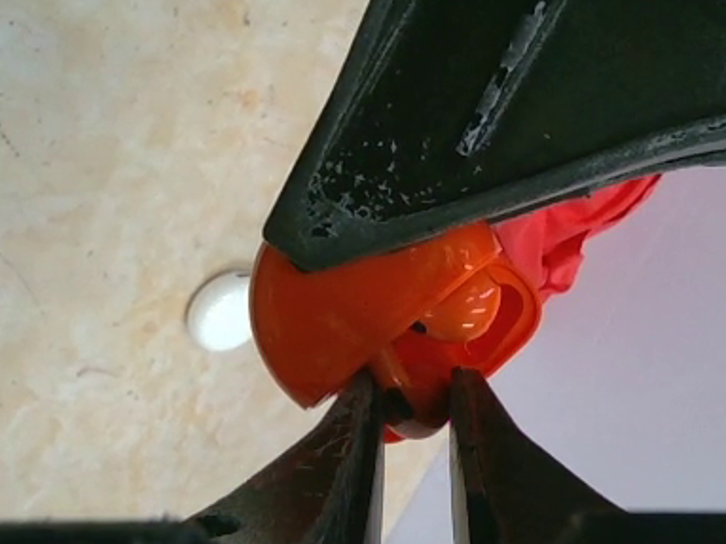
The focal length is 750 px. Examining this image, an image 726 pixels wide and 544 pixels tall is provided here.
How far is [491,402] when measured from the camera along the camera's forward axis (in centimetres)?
11.8

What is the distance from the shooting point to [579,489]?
82 millimetres

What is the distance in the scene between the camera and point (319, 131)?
0.125 metres

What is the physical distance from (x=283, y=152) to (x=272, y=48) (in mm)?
63

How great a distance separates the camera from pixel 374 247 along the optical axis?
0.125 meters

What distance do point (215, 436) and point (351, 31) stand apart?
28.3 centimetres

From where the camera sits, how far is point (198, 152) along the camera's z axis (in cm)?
37.1

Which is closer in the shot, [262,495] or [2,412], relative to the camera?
[262,495]

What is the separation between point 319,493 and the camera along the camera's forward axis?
85mm

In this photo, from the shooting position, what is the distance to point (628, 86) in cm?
11.2

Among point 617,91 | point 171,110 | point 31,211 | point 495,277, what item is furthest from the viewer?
point 171,110

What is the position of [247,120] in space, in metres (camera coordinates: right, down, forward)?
(-0.057, -0.076, 0.383)

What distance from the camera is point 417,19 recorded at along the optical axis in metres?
0.119

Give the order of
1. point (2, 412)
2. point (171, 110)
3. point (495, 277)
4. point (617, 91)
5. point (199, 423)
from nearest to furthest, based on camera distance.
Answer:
1. point (617, 91)
2. point (495, 277)
3. point (171, 110)
4. point (2, 412)
5. point (199, 423)

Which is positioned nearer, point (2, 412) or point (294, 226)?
point (294, 226)

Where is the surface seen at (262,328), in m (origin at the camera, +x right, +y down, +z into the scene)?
(-0.018, 0.010, 0.138)

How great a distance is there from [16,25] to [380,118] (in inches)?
8.36

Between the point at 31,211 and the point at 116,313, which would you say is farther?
the point at 116,313

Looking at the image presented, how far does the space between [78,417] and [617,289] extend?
539 mm

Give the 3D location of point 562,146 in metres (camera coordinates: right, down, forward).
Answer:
(0.032, -0.020, 0.116)

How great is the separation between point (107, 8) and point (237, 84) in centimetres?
7.7

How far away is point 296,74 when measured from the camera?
1.275 ft

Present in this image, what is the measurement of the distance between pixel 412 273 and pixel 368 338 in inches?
0.55
